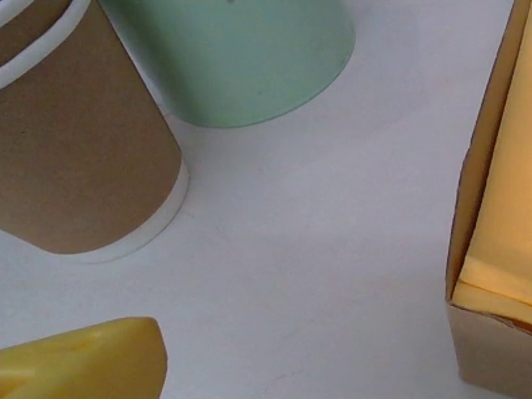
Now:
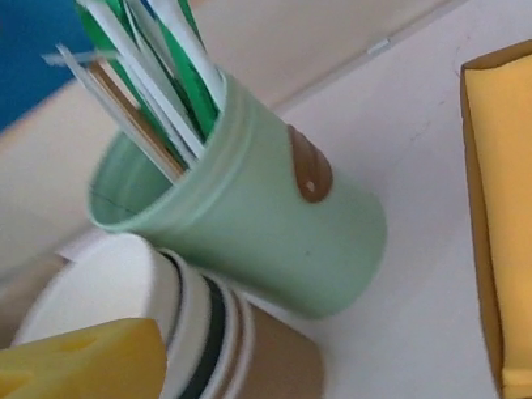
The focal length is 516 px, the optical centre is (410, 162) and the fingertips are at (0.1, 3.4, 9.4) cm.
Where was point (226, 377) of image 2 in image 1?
out of view
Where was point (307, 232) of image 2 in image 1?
out of view
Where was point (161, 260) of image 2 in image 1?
out of view
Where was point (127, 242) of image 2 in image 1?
out of view
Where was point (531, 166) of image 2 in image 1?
out of view
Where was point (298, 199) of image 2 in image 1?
out of view
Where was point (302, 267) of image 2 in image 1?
[211, 19]
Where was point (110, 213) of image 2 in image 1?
out of view
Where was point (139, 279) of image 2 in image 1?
out of view
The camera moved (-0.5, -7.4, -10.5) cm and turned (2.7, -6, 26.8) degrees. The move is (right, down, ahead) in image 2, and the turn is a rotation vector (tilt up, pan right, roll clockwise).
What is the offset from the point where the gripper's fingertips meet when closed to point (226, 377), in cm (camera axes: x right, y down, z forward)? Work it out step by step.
Same point in image 1: out of view, so can't triangulate
Depth by eye ≈ 24.5 cm
Right of the camera = (x - centre x) * depth / focal length = (226 - 410) * 24.5 / 516 = -8.7 cm
Down from the camera = (y - centre y) * depth / focal length = (377 - 162) * 24.5 / 516 = 10.2 cm
From the fingertips = (right, down, depth) - fingertips = (-8.7, 10.2, 24.5) - (0.1, 3.4, 9.4) = (-8.8, 6.8, 15.1) cm
Would closing now pinch that exact spot? no
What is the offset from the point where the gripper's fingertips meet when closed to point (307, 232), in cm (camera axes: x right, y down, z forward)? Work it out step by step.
Same point in image 1: out of view, so can't triangulate
Depth by eye ≈ 30.4 cm
Right of the camera = (x - centre x) * depth / focal length = (307 - 410) * 30.4 / 516 = -6.1 cm
Down from the camera = (y - centre y) * depth / focal length = (232 - 162) * 30.4 / 516 = 4.1 cm
From the fingertips = (right, down, depth) - fingertips = (-6.1, 4.1, 30.4) - (0.1, 3.4, 9.4) = (-6.2, 0.7, 21.0) cm
Would closing now pinch that exact spot? no
